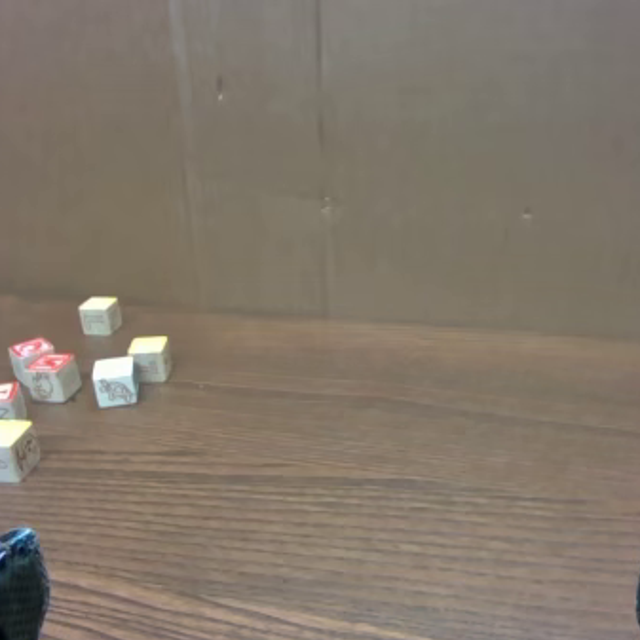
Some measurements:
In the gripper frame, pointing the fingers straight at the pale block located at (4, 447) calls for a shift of 220 millimeters to the left and 159 millimeters down.
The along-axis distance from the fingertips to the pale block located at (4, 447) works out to 261 millimeters.
